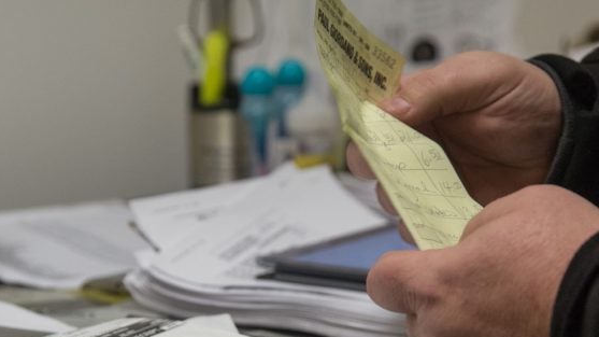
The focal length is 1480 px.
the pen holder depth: 140.8 cm
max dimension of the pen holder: 9.2 cm
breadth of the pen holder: 5.7 cm
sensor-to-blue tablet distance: 94.0 cm
